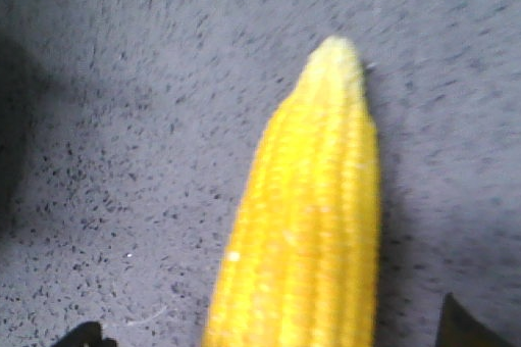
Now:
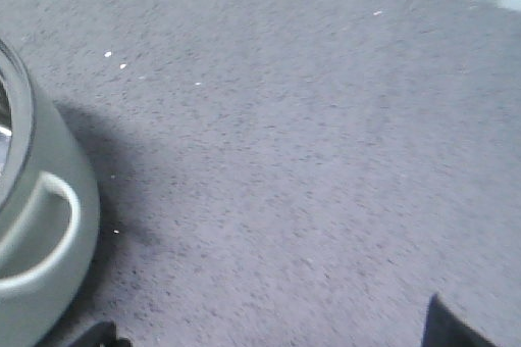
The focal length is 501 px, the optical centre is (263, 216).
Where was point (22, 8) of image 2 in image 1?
out of view
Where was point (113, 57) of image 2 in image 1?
out of view
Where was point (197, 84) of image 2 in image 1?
out of view
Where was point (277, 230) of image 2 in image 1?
[302, 23]
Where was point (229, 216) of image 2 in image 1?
[213, 22]
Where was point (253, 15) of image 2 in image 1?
out of view
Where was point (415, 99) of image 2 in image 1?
out of view
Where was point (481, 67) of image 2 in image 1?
out of view
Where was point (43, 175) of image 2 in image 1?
out of view
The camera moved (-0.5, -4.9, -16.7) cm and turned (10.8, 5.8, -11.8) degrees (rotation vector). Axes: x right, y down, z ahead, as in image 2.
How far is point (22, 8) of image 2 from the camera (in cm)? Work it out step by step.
In image 1: out of view, so can't triangulate
Depth by eye ≈ 52.2 cm
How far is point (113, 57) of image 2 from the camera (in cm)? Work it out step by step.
In image 1: out of view, so can't triangulate
Depth by eye ≈ 48.9 cm
